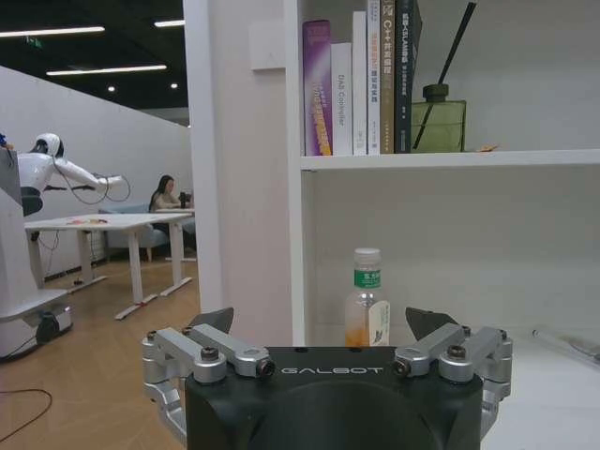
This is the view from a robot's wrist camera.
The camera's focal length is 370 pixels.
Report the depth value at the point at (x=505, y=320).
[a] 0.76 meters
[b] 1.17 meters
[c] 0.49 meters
[a] 0.76 meters
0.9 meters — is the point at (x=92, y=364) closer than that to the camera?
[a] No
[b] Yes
[a] No
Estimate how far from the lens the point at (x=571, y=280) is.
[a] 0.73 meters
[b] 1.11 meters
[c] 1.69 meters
[a] 0.73 meters
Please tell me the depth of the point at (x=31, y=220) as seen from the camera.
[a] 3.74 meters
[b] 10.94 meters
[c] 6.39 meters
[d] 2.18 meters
[a] 3.74 meters
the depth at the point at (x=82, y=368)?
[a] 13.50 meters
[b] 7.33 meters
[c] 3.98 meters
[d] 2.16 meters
[d] 2.16 meters
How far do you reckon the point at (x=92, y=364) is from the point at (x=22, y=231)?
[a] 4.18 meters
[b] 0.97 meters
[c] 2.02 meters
[b] 0.97 meters
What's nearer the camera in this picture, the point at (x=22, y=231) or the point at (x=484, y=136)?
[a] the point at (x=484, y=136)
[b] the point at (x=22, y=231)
[a] the point at (x=484, y=136)
